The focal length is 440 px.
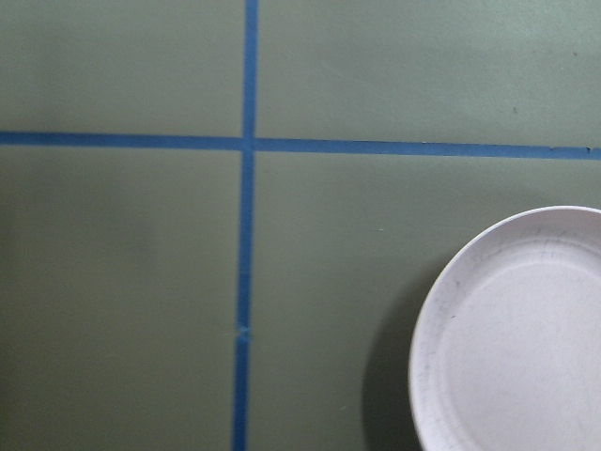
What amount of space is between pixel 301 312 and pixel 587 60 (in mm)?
305

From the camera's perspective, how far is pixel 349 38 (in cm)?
33.5

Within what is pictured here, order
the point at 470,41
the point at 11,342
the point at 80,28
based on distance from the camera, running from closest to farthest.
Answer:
the point at 11,342 → the point at 80,28 → the point at 470,41

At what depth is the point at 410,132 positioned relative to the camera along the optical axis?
13.11 inches

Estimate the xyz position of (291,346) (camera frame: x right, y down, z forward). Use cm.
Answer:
(-0.7, 8.4, 31.2)

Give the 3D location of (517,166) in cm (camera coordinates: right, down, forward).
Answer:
(16.9, -4.8, 33.9)

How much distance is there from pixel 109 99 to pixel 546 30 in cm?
34.4

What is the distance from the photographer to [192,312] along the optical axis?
0.309 metres

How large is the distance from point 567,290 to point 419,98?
0.185m

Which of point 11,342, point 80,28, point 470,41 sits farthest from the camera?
point 470,41

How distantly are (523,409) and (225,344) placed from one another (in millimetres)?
221

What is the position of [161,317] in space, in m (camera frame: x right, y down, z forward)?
(-0.098, 0.062, 0.307)

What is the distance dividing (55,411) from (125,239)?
0.125m

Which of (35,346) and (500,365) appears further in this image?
(500,365)

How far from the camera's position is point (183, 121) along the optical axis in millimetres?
319

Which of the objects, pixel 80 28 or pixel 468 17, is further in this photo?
pixel 468 17

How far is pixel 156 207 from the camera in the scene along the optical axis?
0.313 m

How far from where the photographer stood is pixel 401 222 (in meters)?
0.327

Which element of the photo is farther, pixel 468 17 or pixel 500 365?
pixel 468 17

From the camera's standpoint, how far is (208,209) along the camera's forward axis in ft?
1.035

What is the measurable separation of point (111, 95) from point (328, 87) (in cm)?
15.9

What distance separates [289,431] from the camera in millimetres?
307

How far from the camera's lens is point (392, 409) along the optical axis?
0.316 m
